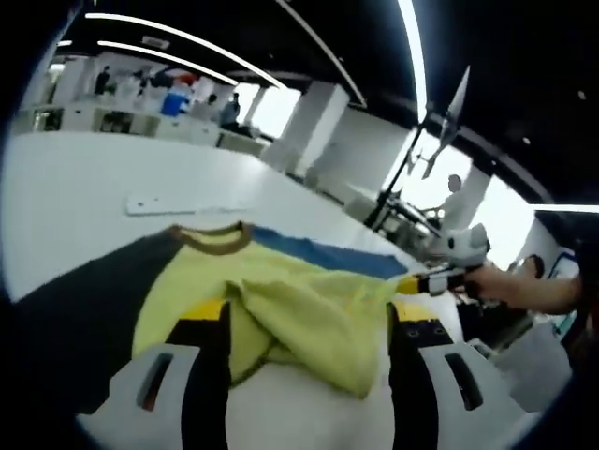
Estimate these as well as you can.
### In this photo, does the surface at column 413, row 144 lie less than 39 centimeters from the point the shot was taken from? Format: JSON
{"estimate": false}

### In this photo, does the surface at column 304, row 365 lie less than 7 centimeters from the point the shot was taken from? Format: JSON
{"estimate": false}

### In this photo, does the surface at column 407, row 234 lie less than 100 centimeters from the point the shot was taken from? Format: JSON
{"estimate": false}

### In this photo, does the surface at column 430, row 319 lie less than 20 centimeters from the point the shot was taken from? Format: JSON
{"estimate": true}

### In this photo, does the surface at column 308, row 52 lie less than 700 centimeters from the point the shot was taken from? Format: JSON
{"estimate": true}

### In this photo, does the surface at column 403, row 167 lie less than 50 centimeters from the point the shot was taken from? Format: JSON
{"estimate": false}

